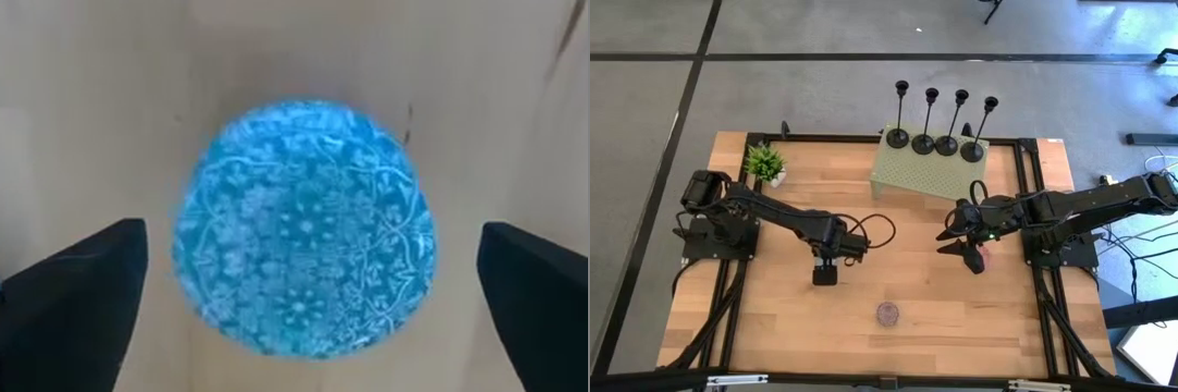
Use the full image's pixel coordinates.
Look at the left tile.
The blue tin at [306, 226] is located 4mm from the end effector's fingertips.
